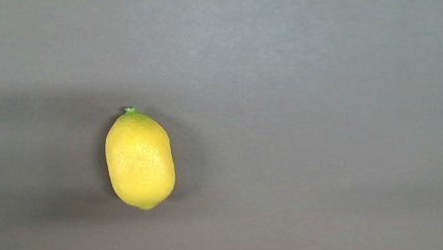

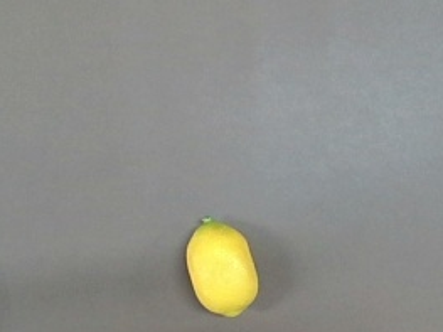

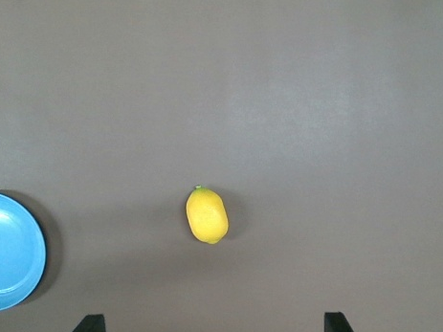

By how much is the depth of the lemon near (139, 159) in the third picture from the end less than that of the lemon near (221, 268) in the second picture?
0.242m
